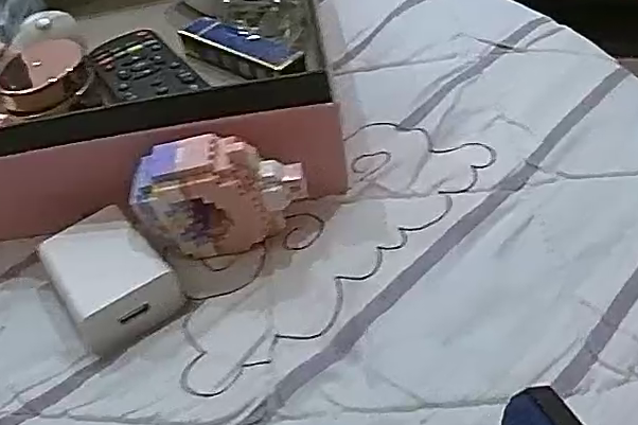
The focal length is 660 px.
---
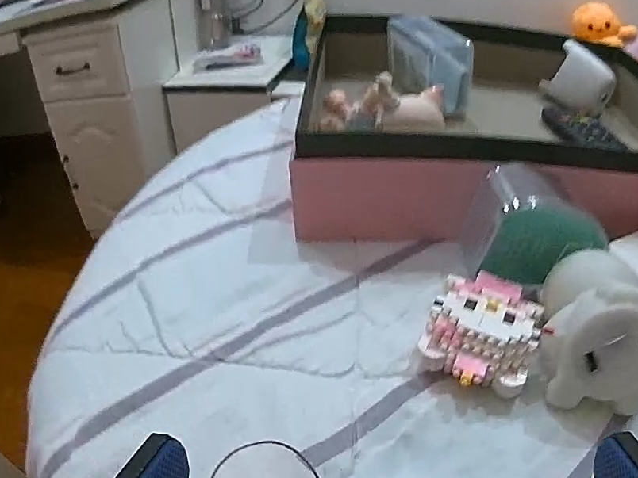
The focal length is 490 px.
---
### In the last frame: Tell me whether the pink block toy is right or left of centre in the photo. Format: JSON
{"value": "right"}

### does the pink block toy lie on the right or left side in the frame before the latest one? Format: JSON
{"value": "left"}

